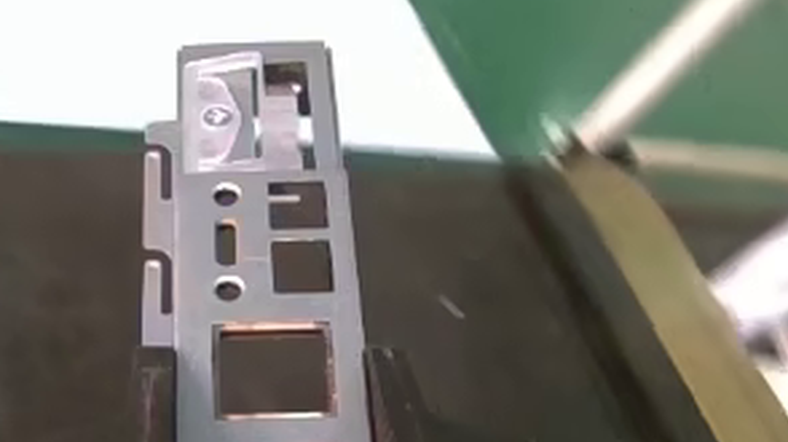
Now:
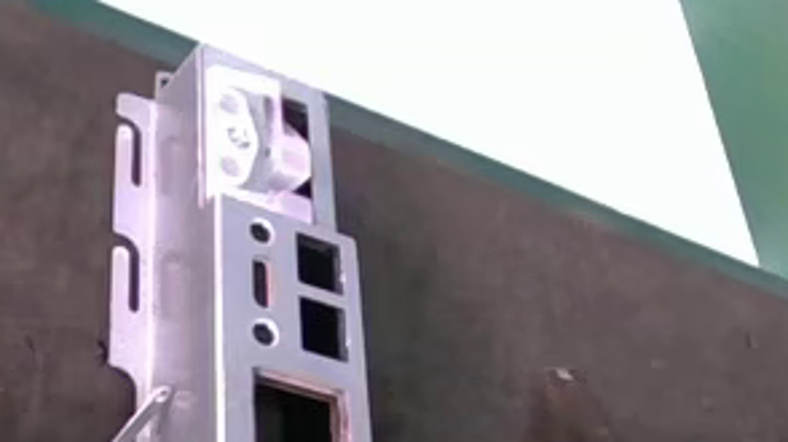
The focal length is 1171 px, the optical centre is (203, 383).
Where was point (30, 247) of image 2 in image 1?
out of view
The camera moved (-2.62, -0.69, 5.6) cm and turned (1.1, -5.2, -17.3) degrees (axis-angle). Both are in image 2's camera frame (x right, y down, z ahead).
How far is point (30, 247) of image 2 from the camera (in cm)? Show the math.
Match in image 1: out of view, so can't triangulate
Estimated depth: about 18.1 cm
